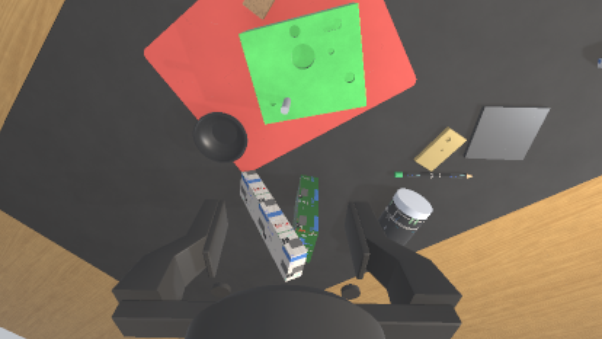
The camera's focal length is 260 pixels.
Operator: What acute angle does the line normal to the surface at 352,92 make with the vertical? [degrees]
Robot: 0 deg
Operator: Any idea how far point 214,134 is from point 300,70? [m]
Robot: 0.212 m
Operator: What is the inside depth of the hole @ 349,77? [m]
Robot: 0.006 m
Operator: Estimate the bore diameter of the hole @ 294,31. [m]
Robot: 0.014 m
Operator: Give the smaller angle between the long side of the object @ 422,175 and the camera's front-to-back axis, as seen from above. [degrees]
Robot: 85 deg
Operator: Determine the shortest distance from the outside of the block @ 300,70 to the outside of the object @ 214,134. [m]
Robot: 0.047 m
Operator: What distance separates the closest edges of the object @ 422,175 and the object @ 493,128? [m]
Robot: 0.033 m
